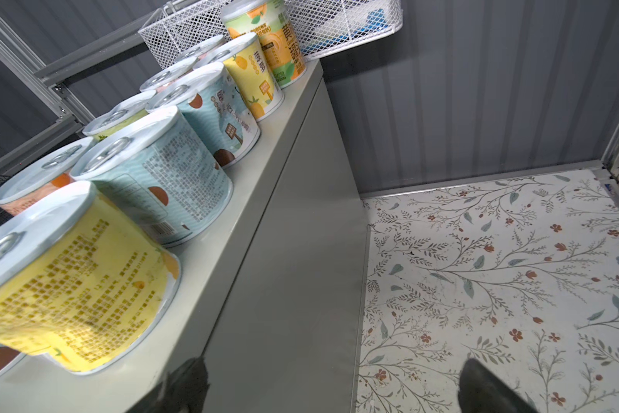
Left or right: where is the yellow can located at 77,282 relative to the jaws?
(A) right
(B) left

(B)

Forward gap along the gripper's axis between gripper tips and the yellow can located at 77,282, in centimetres? Roughly is fine.

3 cm.

